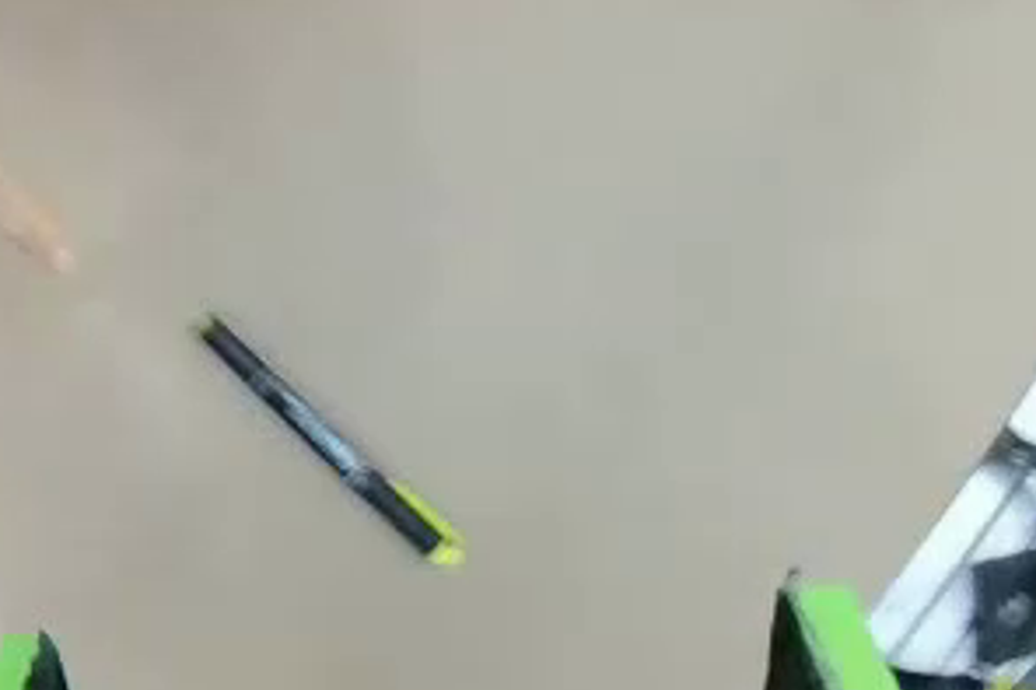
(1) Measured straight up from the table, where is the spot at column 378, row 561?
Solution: 0.0 inches
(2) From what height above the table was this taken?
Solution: 19.1 inches
